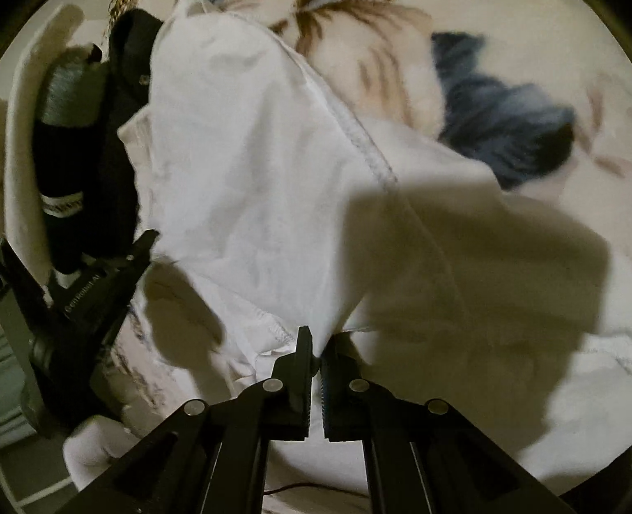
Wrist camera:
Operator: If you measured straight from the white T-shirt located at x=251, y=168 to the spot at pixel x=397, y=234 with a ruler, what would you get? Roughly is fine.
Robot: 77 mm
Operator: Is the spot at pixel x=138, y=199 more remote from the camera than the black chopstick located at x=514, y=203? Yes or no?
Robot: not visible
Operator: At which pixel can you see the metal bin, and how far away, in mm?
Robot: no metal bin in view
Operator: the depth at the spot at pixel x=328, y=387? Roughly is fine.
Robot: 77 mm
